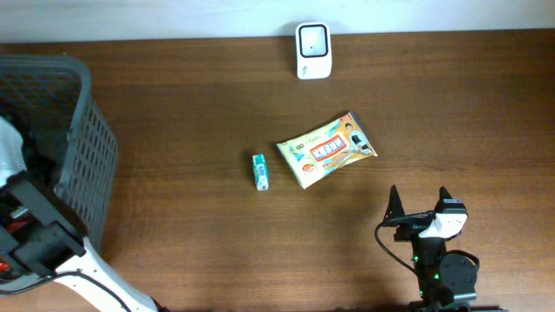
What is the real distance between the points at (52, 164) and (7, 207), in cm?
31.6
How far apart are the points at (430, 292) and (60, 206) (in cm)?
59.0
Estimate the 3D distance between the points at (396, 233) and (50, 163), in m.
0.717
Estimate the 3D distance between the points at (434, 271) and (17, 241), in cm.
59.9
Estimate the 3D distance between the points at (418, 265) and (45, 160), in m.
0.771
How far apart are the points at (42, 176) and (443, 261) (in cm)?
76.0
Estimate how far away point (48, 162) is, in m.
0.833
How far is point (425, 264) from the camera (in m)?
0.684
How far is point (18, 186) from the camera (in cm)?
51.2
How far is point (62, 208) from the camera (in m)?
0.560
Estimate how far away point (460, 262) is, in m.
0.605
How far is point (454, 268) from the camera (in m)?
0.601
